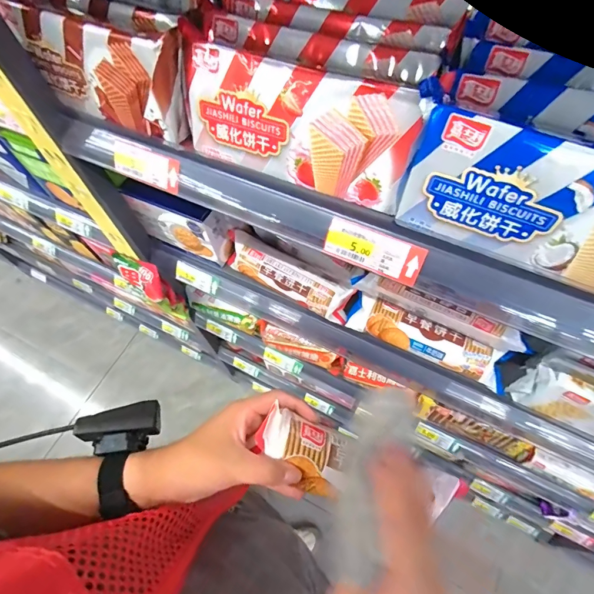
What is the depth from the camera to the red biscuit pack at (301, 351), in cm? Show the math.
Edges: (259, 330), (343, 367)
Physical span parallel to the image plane ≈ 19.6 cm
Span in pixels = √((343 - 259)² + (367 - 330)²) = 92 px
Focal length ≈ 370 px
Depth = focal length · physical span / span in pixels = 370 · 19.6 / 92 = 78.8 cm
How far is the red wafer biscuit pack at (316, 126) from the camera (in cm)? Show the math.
Edges: (183, 79), (419, 135)
Physical span parallel to the image plane ≈ 22.6 cm
Span in pixels = √((419 - 183)² + (135 - 79)²) = 243 px
Depth = focal length · physical span / span in pixels = 370 · 22.6 / 243 = 34.4 cm
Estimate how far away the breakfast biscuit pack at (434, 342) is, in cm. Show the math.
Edges: (350, 306), (496, 371)
Physical span parallel to the image plane ≈ 22.7 cm
Span in pixels = √((496 - 350)² + (371 - 306)²) = 160 px
Depth = focal length · physical span / span in pixels = 370 · 22.7 / 160 = 52.5 cm
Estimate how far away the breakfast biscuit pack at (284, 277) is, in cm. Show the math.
Edges: (233, 246), (346, 305)
Physical span parallel to the image plane ≈ 20.5 cm
Span in pixels = √((346 - 233)² + (305 - 246)²) = 127 px
Depth = focal length · physical span / span in pixels = 370 · 20.5 / 127 = 59.7 cm
